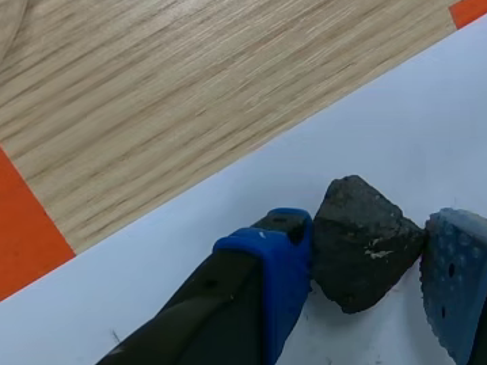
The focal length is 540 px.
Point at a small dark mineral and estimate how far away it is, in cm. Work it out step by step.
Pixel: (365, 243)
Edge pixels: (318, 212), (396, 282)
Size in the image = √((396 − 318)² + (282 − 212)²) = 105 px
Physical size ≈ 2.6 cm
Distance from the camera = focal length × physical size ÷ size in the image = 540 × 2.6 ÷ 105 = 13.4 cm
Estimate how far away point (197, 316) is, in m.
0.090
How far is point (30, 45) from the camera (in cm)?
10.6
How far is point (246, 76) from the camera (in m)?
0.114
